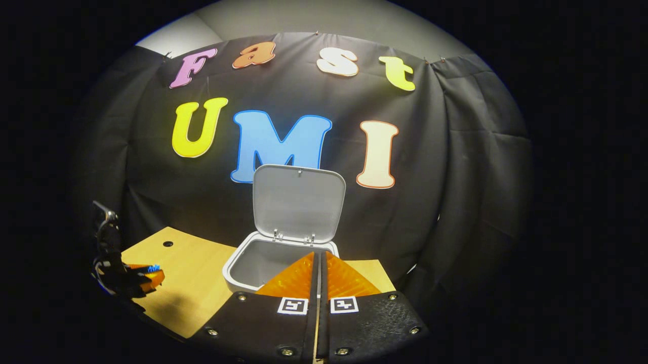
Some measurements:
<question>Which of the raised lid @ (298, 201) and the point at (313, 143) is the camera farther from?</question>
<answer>The point at (313, 143).</answer>
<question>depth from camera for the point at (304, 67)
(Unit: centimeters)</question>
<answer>47.0 cm.</answer>
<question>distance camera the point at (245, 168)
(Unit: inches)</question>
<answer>20.8 in.</answer>
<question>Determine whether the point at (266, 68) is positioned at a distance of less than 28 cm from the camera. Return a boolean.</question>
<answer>False</answer>
